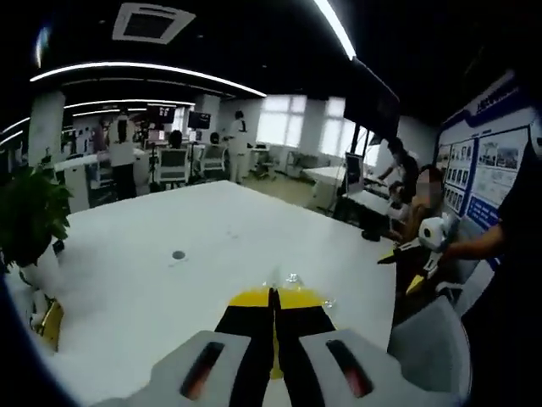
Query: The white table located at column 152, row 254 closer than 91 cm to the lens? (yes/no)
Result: yes
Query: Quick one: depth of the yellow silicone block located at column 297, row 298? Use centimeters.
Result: 8.6 cm
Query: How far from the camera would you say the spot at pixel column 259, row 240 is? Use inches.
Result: 24.4 in
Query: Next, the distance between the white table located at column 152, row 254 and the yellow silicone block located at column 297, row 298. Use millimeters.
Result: 518 mm
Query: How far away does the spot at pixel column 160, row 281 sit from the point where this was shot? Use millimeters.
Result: 350 mm
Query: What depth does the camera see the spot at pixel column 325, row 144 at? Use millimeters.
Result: 4646 mm
